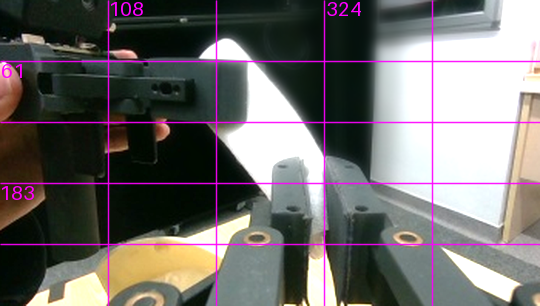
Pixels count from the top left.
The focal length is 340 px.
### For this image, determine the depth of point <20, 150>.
About 8.2 inches.

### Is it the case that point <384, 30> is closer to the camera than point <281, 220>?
No.

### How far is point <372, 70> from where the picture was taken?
About 61.9 inches.

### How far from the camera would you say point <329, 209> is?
About 3.8 inches.

